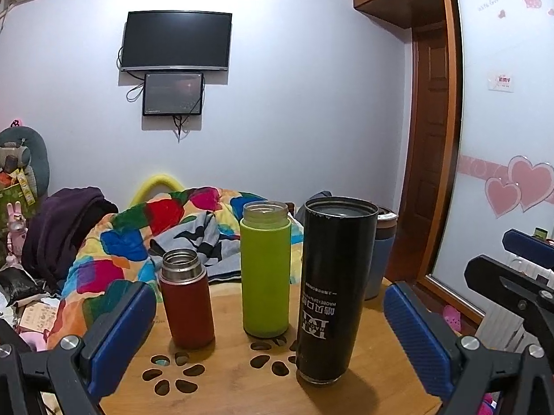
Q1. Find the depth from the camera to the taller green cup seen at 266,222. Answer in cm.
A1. 30.9

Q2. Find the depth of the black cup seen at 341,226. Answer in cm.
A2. 20.1

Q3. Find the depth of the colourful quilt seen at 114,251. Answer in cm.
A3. 75.6

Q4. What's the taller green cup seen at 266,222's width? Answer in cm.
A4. 5.9

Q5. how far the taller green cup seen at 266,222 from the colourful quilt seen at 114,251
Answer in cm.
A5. 67.0

